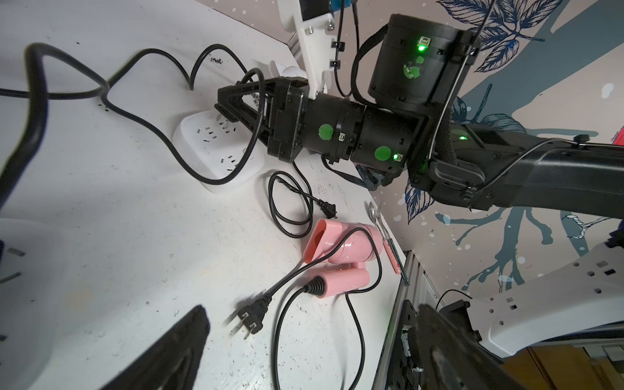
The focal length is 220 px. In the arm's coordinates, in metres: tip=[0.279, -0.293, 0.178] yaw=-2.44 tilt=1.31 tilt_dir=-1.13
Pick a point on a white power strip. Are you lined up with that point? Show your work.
White power strip: pixel (211, 141)
Where the gripper would land if it went straight down: (171, 357)
Offset right in the image ≈ -0.048 m (measured parallel to the ground, though from here the point appears right of the landing spot)
Offset up in the image ≈ 0.196 m
Image right, in the arm's axes = (cos(yaw), sin(yaw)) = (cos(-2.44), sin(-2.44)) = (-0.764, -0.645)
Image up, in the arm's axes = (-sin(yaw), cos(yaw)) = (0.645, -0.764)
Move = offset right * image right + offset up * image up = -0.048 * (-0.764, -0.645) + 0.196 * (0.645, -0.764) = (0.163, -0.119) m
Goal = tip + move = (0.279, -0.293) + (0.163, -0.119) = (0.442, -0.412) m
Length of the move = sqrt(0.163^2 + (-0.119)^2) = 0.202 m
Lined up (within 0.02 m)? 0.202 >= 0.02, so no
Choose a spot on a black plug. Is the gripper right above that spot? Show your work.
Black plug: pixel (252, 313)
Where the gripper would land if it went straight down: (171, 357)
Offset right in the image ≈ 0.058 m
Offset up in the image ≈ 0.039 m
Image right, in the arm's axes = (cos(yaw), sin(yaw)) = (cos(-2.44), sin(-2.44)) = (-0.764, -0.645)
Image up, in the arm's axes = (-sin(yaw), cos(yaw)) = (0.645, -0.764)
Move = offset right * image right + offset up * image up = 0.058 * (-0.764, -0.645) + 0.039 * (0.645, -0.764) = (-0.019, -0.067) m
Goal = tip + move = (0.279, -0.293) + (-0.019, -0.067) = (0.260, -0.360) m
Length of the move = sqrt((-0.019)^2 + (-0.067)^2) = 0.070 m
Lined up (within 0.02 m)? 0.070 >= 0.02, so no
